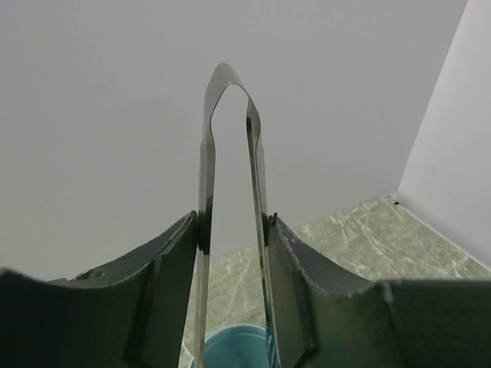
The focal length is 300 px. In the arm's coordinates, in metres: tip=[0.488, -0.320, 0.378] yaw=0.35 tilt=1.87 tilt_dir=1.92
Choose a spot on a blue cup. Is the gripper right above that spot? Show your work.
Blue cup: pixel (235, 346)
Spot straight below the gripper: below the picture
Offset right in the picture: about -0.003 m
Offset up in the picture: about 0.059 m
Picture right, in the arm's axes = (cos(yaw), sin(yaw)) = (cos(0.35), sin(0.35)) = (0.939, 0.343)
Picture up, in the arm's axes = (-sin(yaw), cos(yaw)) = (-0.343, 0.939)
Move = offset right * picture right + offset up * picture up = -0.003 * (0.939, 0.343) + 0.059 * (-0.343, 0.939) = (-0.023, 0.054) m
Target = tip + move = (0.488, -0.320) + (-0.023, 0.054) = (0.465, -0.266) m
Distance to move = sqrt((-0.023)^2 + 0.054^2) = 0.059 m
Lined up (within 0.02 m)? 0.059 >= 0.02, so no
